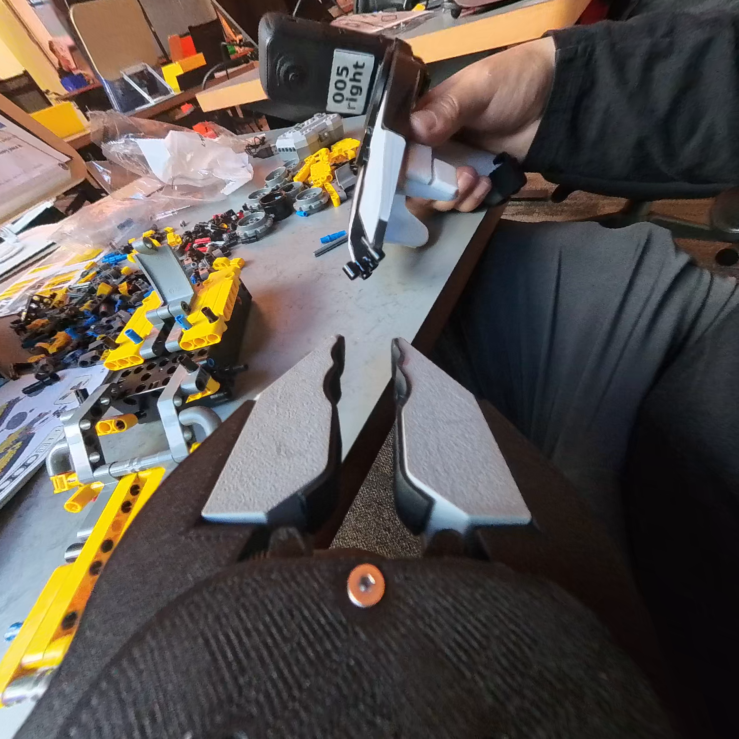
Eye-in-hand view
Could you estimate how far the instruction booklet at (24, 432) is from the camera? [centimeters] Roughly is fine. Roughly 20 centimeters
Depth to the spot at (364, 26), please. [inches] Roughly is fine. Roughly 21 inches
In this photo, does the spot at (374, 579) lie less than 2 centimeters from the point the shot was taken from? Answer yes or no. No
